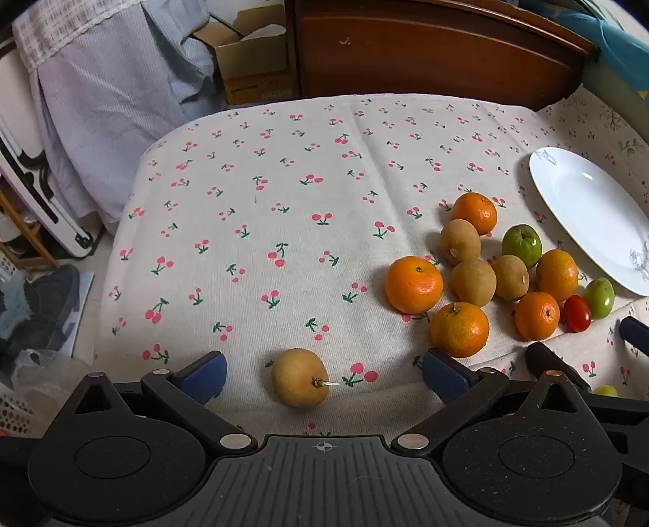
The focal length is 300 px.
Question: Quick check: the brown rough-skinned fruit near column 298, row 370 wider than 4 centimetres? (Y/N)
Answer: N.

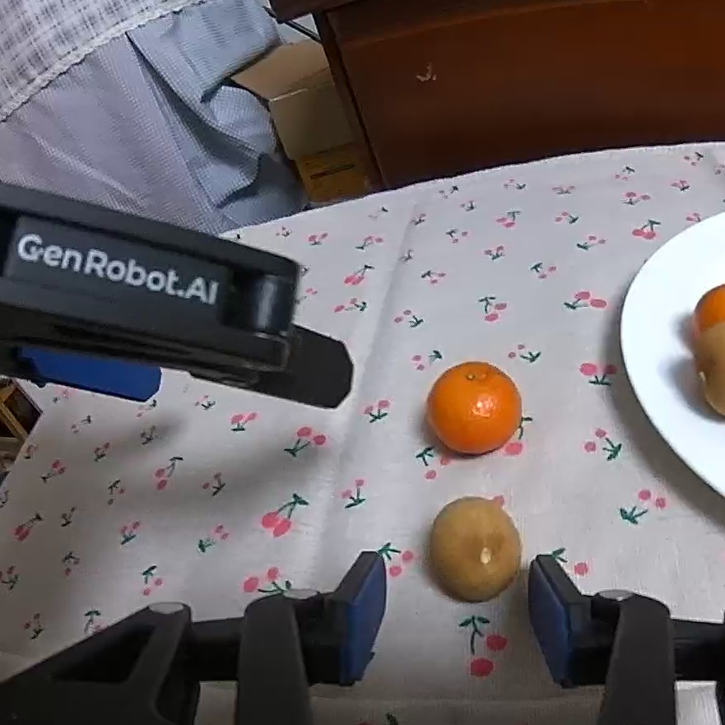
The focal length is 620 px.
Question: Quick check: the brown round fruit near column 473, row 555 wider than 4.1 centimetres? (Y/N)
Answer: N.

